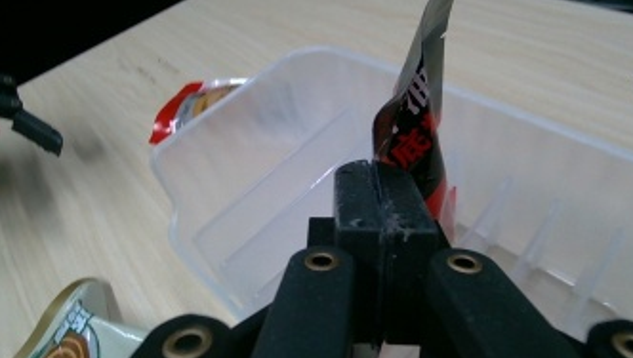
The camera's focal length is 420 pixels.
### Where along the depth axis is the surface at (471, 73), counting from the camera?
13.8 inches

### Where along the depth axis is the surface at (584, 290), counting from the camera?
8.2 inches

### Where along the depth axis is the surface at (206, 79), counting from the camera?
16.9 inches

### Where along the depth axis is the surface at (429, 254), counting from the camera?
3.0 inches

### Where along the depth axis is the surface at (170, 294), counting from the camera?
10.6 inches

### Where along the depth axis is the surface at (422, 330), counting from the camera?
3.0 inches

